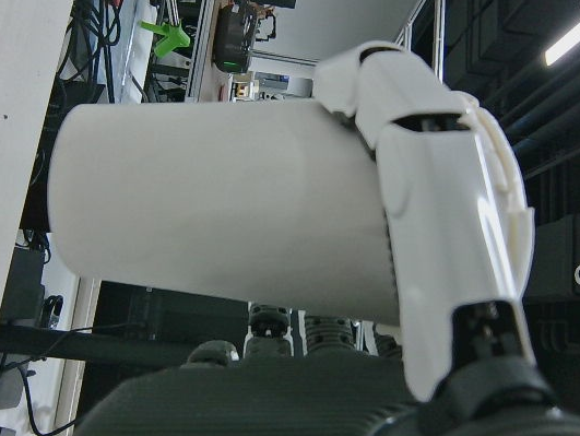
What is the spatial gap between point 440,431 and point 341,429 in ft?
0.06

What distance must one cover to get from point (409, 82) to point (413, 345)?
0.06 meters

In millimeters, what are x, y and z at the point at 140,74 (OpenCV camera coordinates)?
(-346, -331, 1164)

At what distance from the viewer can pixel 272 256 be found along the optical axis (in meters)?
0.14

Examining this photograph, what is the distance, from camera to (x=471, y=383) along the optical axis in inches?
3.21

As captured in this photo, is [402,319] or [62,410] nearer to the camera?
[402,319]

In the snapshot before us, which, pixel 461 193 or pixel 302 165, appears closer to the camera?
pixel 461 193

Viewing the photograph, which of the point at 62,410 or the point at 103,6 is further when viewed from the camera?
the point at 62,410

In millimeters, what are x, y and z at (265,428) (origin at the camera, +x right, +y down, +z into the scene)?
(-4, 38, 91)

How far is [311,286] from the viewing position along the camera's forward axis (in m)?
0.14

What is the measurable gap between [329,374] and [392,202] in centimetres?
3.8

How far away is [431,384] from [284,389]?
0.097 feet

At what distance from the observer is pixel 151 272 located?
151 millimetres

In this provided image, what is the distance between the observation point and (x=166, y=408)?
0.317 ft

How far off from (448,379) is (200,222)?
77 millimetres

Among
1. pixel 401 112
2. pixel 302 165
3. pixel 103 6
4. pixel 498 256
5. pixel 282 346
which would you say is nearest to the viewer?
pixel 498 256

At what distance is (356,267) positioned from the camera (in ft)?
0.44

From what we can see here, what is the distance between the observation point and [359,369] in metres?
0.11

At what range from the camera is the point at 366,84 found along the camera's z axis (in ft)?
0.40

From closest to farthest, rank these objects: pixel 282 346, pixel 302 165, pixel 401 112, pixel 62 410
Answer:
1. pixel 401 112
2. pixel 302 165
3. pixel 282 346
4. pixel 62 410

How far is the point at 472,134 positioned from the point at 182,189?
76mm

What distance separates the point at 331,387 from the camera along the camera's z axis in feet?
0.34

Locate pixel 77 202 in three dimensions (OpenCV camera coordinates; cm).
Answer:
(-6.1, -0.4, 14.3)
